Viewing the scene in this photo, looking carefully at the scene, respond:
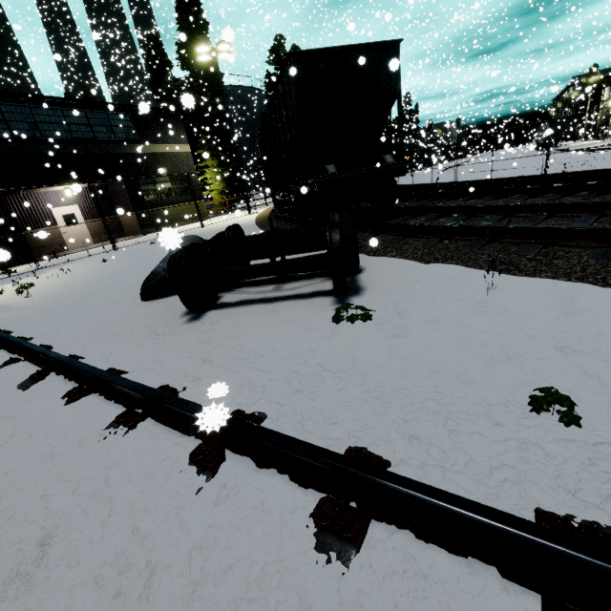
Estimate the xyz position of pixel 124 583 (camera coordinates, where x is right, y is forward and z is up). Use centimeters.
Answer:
(-75, 126, -115)

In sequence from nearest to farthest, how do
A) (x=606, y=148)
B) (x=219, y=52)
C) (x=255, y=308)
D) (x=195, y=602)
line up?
(x=195, y=602)
(x=255, y=308)
(x=219, y=52)
(x=606, y=148)

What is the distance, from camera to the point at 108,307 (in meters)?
5.59

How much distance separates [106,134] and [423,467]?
23.8m

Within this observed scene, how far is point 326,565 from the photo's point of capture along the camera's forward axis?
3.96ft

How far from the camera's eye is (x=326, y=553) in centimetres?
124

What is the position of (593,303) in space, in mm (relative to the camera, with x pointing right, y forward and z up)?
(2764, 2934, 23)

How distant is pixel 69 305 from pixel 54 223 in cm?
1631

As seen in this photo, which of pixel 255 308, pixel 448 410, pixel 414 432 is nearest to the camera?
pixel 414 432

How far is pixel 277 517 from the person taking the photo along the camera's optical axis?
1.42 m

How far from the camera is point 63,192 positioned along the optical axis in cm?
1833

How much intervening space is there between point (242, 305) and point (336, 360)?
84.2 inches

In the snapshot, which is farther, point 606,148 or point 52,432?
point 606,148

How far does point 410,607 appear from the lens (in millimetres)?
1046

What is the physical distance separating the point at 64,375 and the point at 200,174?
34843 mm

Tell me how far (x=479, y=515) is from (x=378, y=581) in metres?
0.45

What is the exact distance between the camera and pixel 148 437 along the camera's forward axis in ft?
6.66

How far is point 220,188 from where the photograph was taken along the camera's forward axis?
27.4 meters

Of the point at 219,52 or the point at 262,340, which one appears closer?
the point at 262,340

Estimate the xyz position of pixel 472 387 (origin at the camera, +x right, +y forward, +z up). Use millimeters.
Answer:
(1172, 2148, -574)

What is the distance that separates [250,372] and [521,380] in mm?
2045

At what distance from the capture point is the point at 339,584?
44.8 inches

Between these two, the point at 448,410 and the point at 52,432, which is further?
the point at 52,432
